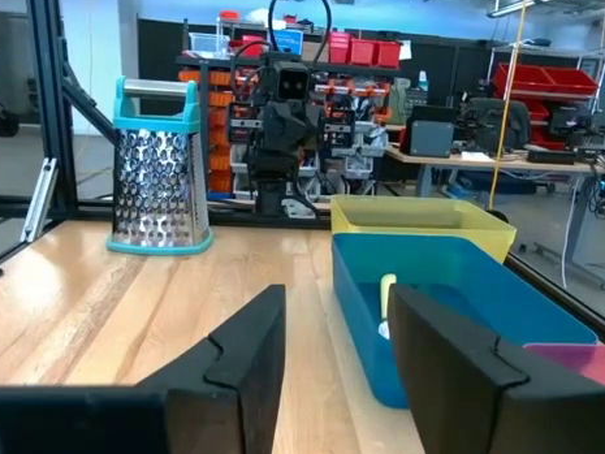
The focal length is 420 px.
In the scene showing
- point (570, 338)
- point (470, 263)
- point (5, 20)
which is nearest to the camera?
point (570, 338)

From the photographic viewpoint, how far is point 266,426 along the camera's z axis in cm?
7.8

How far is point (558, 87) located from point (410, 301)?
528.4 cm

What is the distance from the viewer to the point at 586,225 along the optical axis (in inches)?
116.48

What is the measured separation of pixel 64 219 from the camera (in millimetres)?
711

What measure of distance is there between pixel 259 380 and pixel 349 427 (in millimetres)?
288

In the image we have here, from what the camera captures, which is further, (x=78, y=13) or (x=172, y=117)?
(x=78, y=13)

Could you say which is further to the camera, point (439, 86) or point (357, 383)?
point (439, 86)

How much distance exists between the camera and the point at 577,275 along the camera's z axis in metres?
2.923

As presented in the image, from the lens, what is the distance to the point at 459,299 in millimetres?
544

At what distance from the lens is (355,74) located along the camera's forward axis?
229.8 centimetres

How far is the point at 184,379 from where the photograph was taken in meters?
0.060

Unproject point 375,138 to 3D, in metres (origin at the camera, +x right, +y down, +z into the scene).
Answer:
(0.397, -0.482, 2.329)

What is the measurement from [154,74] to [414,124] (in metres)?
3.017

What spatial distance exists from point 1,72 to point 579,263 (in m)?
5.659

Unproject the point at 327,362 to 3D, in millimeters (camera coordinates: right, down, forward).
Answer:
(23, 128, 402)

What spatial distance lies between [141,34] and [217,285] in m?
4.406

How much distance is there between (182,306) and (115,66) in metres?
4.438

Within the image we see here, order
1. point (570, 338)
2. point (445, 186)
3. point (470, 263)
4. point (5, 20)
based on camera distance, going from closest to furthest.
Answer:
point (570, 338) → point (470, 263) → point (445, 186) → point (5, 20)

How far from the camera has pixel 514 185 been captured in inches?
136.47

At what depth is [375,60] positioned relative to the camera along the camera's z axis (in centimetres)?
230.3

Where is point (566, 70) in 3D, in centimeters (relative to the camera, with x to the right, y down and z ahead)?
(275.9, -163.0, 445.9)

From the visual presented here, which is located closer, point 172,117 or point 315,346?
point 315,346
